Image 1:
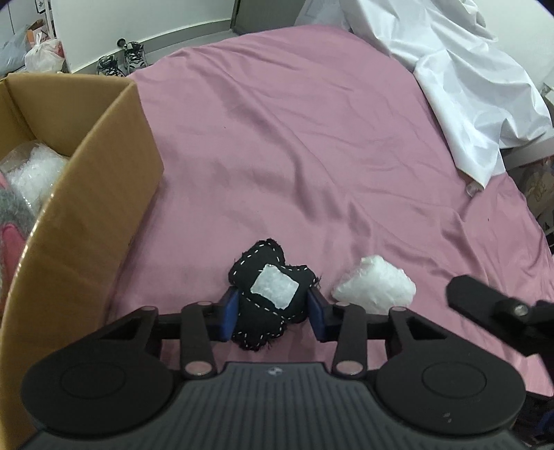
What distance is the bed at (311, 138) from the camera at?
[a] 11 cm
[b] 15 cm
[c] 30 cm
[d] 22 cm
d

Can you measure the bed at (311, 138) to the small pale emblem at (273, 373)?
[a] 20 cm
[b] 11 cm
a

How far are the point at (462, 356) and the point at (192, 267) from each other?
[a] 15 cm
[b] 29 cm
a

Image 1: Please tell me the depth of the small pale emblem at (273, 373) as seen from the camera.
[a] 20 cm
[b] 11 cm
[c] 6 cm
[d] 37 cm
c

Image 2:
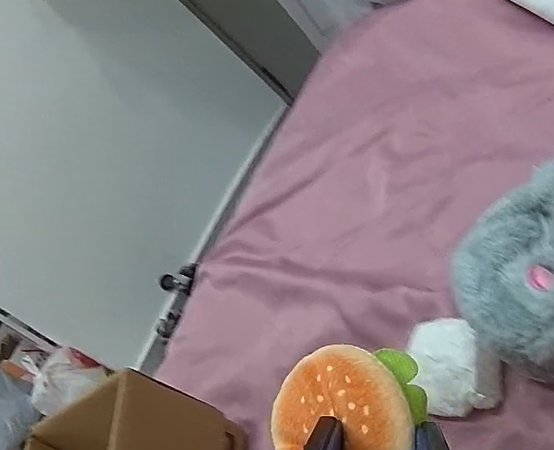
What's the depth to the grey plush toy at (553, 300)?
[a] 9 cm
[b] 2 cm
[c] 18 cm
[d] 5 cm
c

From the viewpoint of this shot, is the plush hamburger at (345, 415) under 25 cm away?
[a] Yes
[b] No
a

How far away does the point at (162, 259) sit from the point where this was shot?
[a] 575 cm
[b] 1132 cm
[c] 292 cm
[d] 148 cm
d

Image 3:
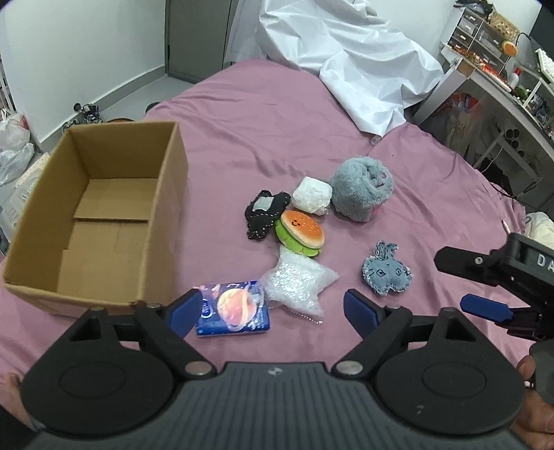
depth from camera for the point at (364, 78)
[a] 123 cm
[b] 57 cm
b

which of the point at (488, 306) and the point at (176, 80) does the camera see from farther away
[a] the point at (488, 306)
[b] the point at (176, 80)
b

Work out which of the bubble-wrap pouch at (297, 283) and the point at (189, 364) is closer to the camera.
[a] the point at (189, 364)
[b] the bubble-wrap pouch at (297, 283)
a

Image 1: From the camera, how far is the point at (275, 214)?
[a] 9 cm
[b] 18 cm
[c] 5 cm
b

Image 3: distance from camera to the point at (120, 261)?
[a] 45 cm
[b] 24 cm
b

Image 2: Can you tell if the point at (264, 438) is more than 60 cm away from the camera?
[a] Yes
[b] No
b

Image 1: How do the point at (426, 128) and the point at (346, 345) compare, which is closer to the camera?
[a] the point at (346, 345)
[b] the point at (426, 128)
a

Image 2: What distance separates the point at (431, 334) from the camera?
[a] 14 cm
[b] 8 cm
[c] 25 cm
c

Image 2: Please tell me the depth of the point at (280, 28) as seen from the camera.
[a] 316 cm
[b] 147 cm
b

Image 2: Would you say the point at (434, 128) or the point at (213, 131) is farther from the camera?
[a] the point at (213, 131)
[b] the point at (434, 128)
a

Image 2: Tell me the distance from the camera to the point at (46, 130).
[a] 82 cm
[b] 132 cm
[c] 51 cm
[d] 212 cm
b

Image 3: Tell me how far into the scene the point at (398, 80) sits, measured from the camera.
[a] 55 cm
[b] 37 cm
a

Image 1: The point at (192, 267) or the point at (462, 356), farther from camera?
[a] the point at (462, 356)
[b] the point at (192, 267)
b

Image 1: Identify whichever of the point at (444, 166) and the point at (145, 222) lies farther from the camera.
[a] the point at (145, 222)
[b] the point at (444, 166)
b

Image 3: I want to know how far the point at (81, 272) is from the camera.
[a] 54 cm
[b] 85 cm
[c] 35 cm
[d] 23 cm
d

